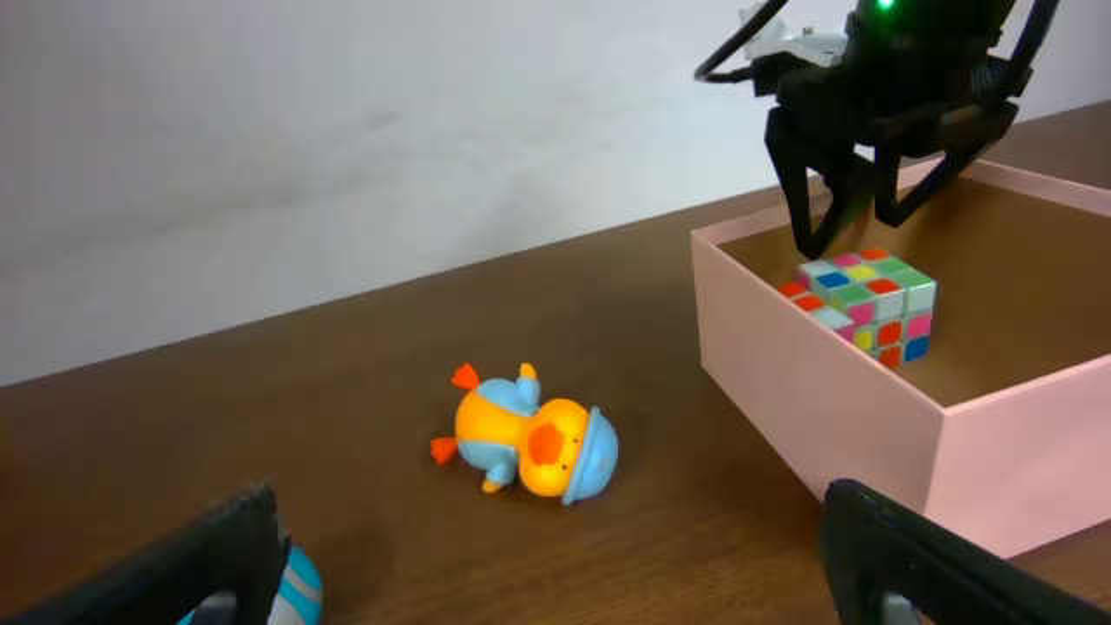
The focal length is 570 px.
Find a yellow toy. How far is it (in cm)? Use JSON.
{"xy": [549, 441], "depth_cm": 29.1}
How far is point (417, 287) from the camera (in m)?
0.60
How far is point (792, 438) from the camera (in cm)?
28.9
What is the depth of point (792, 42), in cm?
31.0
